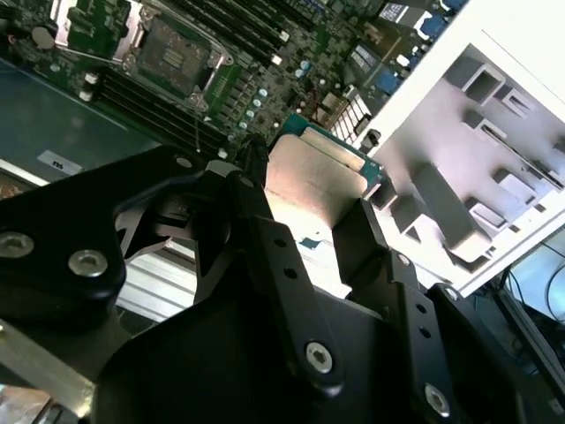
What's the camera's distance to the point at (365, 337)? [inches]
3.3 in.
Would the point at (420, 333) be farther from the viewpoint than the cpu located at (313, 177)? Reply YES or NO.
NO.
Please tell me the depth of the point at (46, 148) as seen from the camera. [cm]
29.1 cm.
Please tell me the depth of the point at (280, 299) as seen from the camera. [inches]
2.8 in.
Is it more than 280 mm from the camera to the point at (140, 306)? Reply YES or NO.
YES.
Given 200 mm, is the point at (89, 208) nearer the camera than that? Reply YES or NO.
YES.
